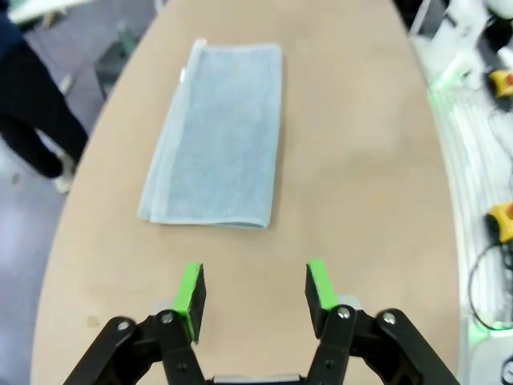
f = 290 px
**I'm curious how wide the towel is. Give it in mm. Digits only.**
182

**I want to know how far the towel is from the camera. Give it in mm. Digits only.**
426

